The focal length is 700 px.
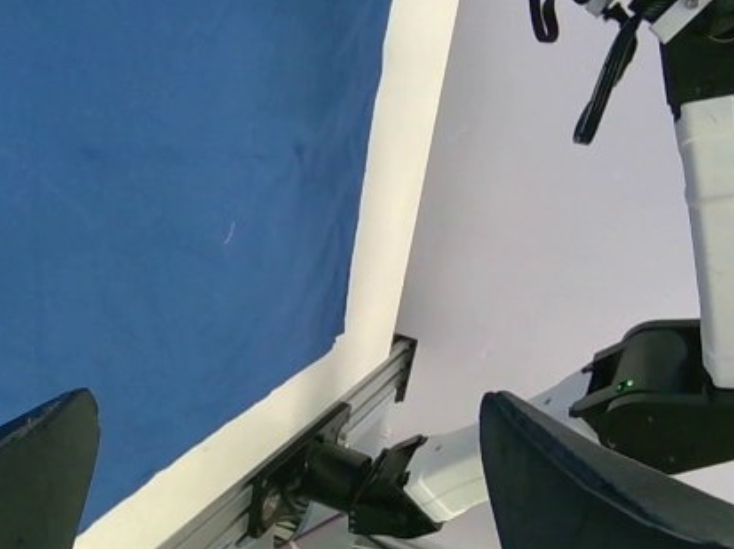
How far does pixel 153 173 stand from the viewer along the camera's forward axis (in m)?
0.36

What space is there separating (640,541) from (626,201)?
31.82 inches

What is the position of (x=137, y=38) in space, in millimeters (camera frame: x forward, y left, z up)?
(328, 108, 111)

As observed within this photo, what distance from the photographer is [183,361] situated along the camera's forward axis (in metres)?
0.43

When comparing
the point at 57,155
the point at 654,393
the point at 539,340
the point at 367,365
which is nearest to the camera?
the point at 57,155

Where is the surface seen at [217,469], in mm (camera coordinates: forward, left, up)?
(525, 116, -151)

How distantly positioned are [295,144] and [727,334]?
0.979 feet

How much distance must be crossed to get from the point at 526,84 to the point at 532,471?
790mm

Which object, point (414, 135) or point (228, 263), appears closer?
point (228, 263)

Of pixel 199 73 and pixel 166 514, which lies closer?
pixel 199 73

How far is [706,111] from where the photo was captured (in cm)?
35.1

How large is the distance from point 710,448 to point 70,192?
0.39 m

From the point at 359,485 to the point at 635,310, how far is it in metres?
0.41

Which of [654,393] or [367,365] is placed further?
[367,365]

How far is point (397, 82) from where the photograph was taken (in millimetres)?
669

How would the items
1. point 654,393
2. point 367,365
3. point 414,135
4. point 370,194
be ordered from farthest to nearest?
1. point 367,365
2. point 414,135
3. point 370,194
4. point 654,393

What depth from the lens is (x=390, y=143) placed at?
0.69 m

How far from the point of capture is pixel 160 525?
46.4cm

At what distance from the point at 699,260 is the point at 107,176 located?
0.32 metres

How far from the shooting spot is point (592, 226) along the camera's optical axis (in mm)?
851

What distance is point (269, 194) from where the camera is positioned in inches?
18.93

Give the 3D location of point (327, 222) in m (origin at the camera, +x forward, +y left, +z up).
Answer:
(0.585, 0.033, 0.042)

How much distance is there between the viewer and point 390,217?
2.469 ft
